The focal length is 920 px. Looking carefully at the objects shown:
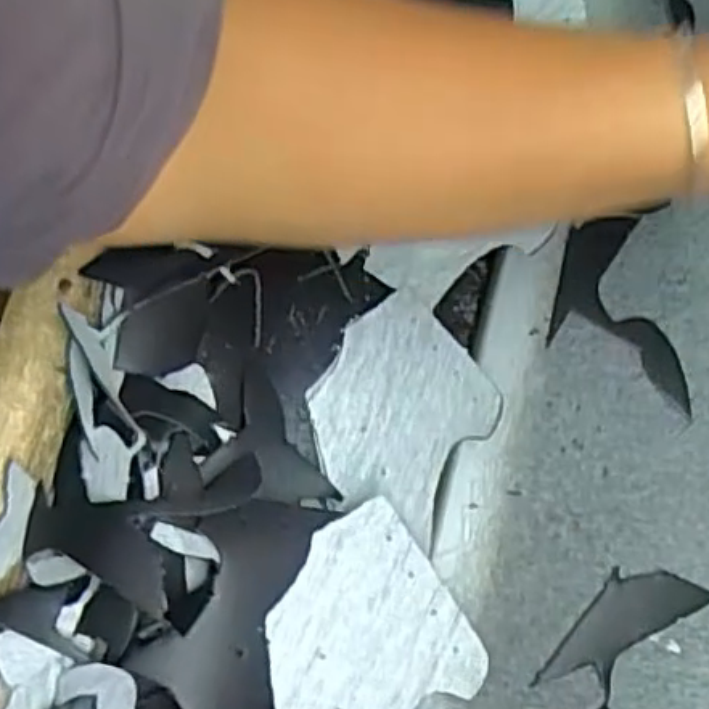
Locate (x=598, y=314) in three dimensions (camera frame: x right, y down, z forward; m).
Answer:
(0.127, -0.021, 0.486)

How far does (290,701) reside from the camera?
415 millimetres

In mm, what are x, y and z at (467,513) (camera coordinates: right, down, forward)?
(55, 78, 448)

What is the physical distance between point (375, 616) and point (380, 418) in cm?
10.3

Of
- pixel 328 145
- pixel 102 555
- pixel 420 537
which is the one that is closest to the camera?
pixel 328 145

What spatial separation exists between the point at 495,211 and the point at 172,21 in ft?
0.411

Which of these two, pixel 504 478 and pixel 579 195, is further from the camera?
pixel 504 478

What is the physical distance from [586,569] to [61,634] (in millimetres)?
252

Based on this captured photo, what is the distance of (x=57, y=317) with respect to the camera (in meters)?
0.425

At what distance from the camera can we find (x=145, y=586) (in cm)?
40.4

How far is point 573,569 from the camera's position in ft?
1.469

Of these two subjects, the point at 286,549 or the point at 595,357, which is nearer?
the point at 286,549

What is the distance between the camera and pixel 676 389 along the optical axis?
19.04 inches

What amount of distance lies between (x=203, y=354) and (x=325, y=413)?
7.2cm

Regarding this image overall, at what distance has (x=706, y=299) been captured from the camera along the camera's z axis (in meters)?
0.497

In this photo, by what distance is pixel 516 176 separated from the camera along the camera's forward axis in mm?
311

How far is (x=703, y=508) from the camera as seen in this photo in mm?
465

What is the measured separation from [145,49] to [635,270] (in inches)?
12.04

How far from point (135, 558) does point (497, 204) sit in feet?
0.730

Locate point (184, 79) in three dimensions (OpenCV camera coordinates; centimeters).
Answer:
(-5.3, -8.5, 28.6)

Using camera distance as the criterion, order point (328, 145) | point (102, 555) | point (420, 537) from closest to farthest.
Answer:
1. point (328, 145)
2. point (102, 555)
3. point (420, 537)

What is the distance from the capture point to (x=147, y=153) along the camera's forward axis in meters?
0.291
